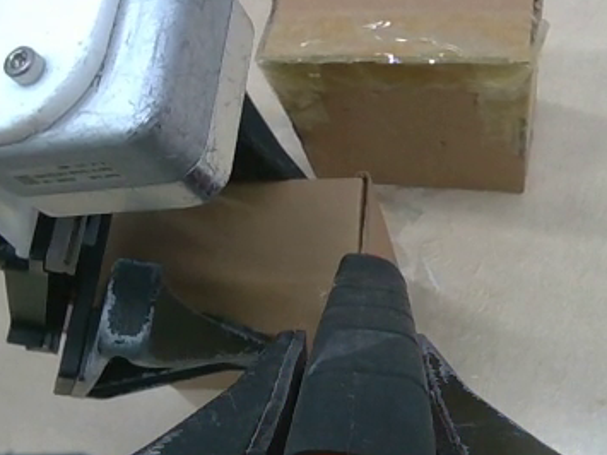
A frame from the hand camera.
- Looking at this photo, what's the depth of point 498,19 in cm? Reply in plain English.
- In camera coordinates, point 498,19 has a depth of 26.0 centimetres.
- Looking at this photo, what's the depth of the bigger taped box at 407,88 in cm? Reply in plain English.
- In camera coordinates, the bigger taped box at 407,88 has a depth of 28.0 centimetres.
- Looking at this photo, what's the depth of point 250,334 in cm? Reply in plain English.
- In camera coordinates, point 250,334 has a depth of 22.1 centimetres.
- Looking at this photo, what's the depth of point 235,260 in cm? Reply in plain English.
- In camera coordinates, point 235,260 has a depth of 24.0 centimetres.
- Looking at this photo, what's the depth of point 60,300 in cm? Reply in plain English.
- In camera coordinates, point 60,300 has a depth of 20.0 centimetres.
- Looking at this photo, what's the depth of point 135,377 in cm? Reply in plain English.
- In camera coordinates, point 135,377 has a depth of 22.3 centimetres.
